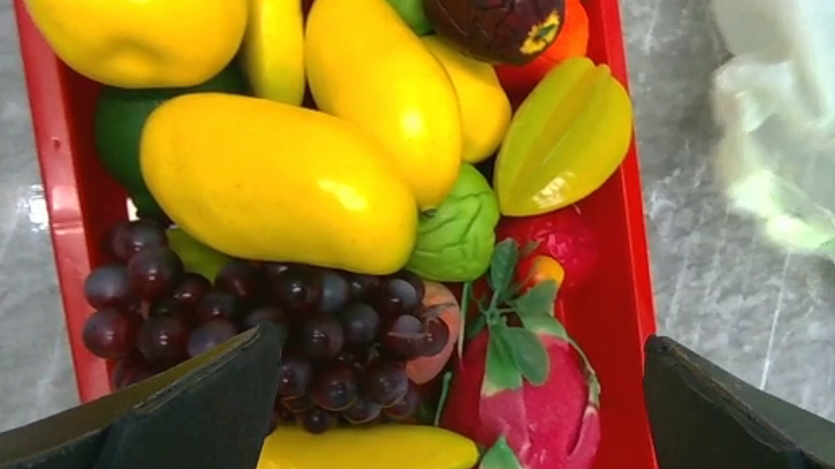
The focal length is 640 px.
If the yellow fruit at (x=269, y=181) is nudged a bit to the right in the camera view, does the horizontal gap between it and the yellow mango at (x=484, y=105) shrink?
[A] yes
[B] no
[A] yes
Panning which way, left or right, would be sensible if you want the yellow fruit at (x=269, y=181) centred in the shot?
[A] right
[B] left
[B] left
